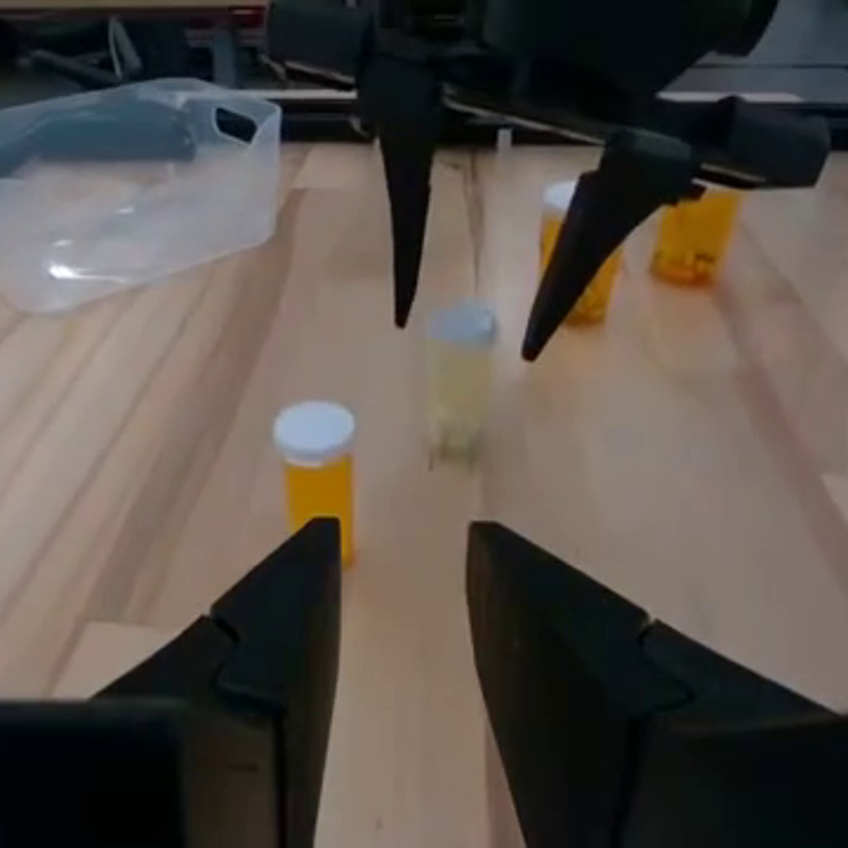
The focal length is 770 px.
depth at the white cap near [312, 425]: 0.25 meters
